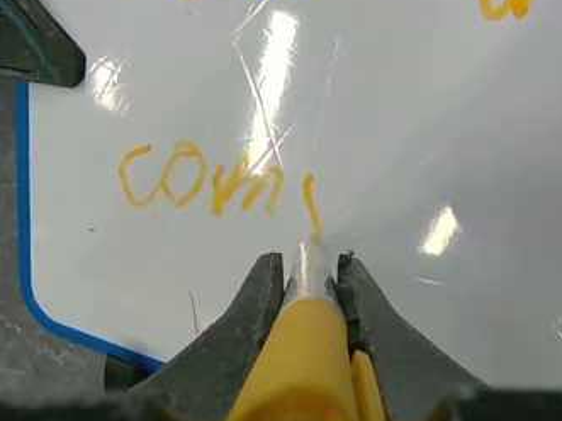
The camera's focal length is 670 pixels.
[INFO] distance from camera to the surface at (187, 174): 243 mm
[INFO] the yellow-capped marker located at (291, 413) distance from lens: 68 mm
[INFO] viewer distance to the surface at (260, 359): 84 mm
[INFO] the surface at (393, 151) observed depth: 203 mm
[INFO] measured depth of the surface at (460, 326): 208 mm
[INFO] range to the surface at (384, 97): 200 mm
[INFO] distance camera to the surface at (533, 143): 182 mm
